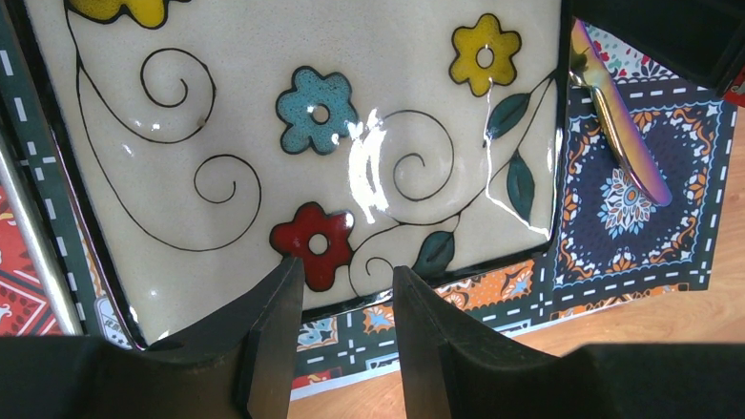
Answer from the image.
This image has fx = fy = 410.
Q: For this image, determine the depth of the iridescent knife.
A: Maybe 8.3 inches.
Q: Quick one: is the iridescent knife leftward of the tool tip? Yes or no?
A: no
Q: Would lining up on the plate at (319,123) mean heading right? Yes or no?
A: no
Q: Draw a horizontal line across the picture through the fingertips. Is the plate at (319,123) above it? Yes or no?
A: Yes.
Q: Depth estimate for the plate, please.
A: It's 6.8 inches away.
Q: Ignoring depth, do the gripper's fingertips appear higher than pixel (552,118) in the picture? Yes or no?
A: No.
